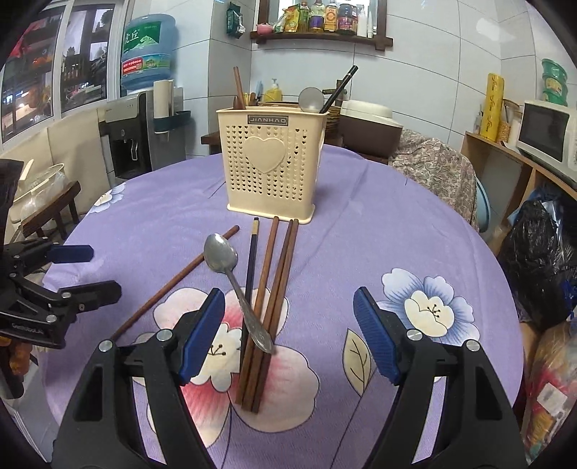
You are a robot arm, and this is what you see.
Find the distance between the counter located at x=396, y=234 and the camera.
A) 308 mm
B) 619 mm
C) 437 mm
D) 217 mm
A
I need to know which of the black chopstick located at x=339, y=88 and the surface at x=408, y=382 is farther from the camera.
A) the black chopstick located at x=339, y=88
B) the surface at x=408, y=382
A
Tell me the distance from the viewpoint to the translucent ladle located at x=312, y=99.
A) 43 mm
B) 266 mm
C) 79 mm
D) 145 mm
B
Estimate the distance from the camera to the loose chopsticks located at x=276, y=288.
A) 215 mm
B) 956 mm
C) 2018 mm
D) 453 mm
A
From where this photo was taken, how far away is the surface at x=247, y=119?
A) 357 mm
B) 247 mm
B
